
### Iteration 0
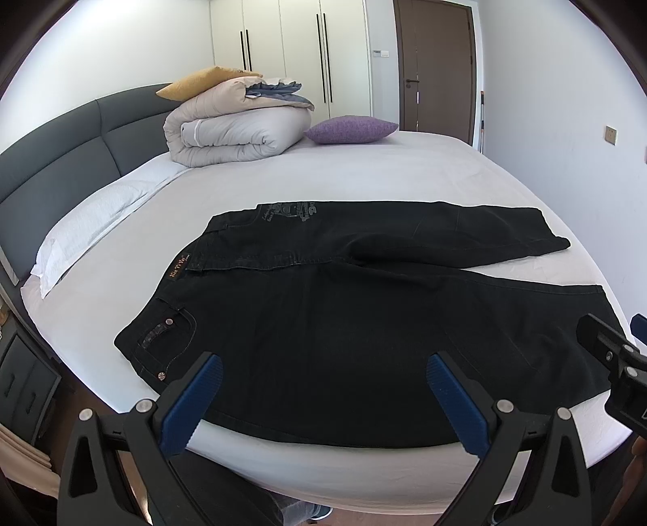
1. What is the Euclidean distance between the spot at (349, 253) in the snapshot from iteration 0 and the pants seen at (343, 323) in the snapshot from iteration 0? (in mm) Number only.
115

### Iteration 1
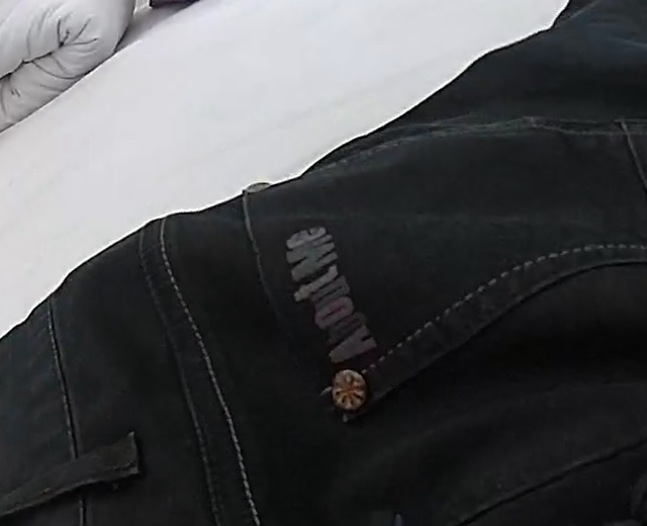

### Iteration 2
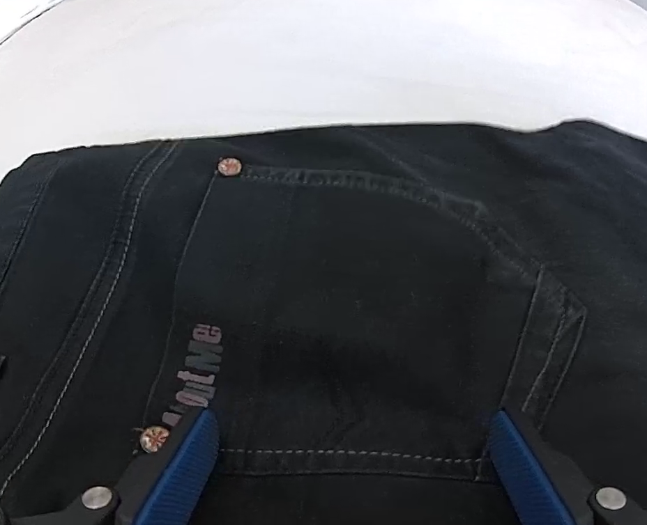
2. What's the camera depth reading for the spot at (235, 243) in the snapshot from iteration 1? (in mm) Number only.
187
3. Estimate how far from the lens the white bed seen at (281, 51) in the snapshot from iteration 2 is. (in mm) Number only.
337
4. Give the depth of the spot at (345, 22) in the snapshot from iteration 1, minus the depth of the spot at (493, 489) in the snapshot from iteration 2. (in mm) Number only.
406
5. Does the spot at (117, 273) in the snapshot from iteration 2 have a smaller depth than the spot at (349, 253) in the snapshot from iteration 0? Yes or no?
Yes.
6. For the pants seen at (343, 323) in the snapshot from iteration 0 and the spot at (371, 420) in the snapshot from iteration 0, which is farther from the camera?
pants seen at (343, 323) in the snapshot from iteration 0
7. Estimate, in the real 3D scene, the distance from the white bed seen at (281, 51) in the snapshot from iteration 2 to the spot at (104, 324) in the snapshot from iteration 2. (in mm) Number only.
288
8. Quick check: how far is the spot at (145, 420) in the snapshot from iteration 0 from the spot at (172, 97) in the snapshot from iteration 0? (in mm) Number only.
1415
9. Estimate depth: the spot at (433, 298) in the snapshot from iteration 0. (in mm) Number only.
273
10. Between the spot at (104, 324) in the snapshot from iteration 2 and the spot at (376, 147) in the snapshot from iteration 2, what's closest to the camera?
spot at (104, 324) in the snapshot from iteration 2
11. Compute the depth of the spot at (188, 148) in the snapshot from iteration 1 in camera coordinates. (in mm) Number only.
406
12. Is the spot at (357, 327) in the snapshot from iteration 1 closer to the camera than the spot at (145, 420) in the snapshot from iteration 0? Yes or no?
No.
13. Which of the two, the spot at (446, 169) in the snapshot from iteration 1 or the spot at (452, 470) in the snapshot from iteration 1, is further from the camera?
spot at (446, 169) in the snapshot from iteration 1
